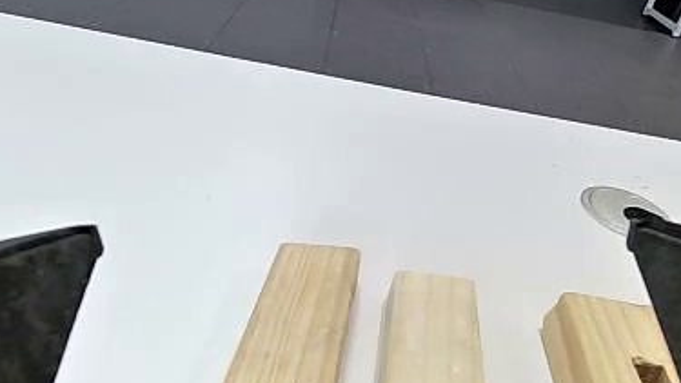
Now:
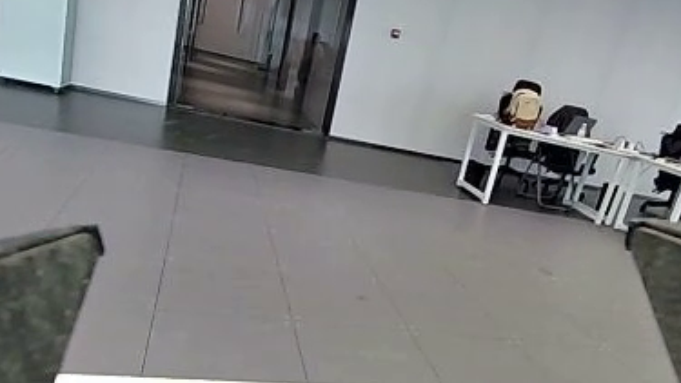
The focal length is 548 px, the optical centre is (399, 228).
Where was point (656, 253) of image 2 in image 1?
on the gripper
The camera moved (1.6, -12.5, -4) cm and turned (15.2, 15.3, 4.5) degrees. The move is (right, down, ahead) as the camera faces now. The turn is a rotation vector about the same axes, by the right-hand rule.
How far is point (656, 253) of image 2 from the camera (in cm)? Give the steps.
Match in image 1: it moves with the camera, so can't triangulate
Estimated depth ≈ 8.7 cm
